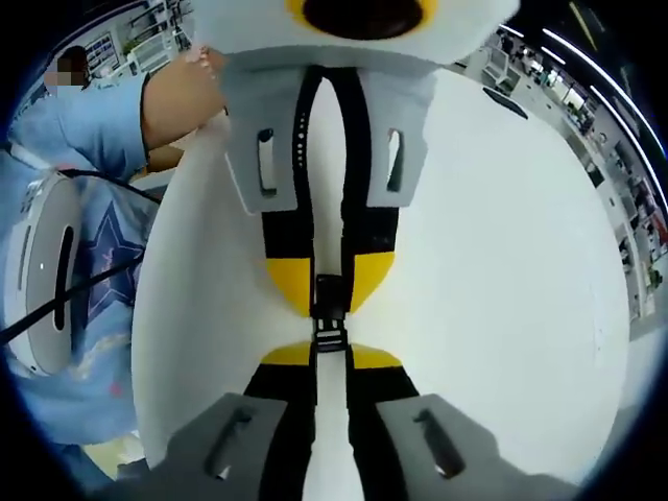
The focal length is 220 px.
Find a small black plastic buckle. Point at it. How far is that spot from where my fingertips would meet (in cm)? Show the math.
Where the fingertips would meet: at (351, 339), depth ~ 12.8 cm
Small black plastic buckle: at (330, 334), depth ~ 12.8 cm
Forward = object depth - fingertip depth = 12.8 - 12.8 = 0.0 cm
Right of the fingertips ~ -1.3 cm
Down from the fingertips ~ -0.4 cm
Total distance = sqrt(forward**2 + right**2 + down**2) = sqrt(0.0**2 + (-1.3)**2 + (-0.4)**2) = 1.4 cm
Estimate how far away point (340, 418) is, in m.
0.108
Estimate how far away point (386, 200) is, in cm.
9.6
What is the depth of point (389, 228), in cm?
10.3
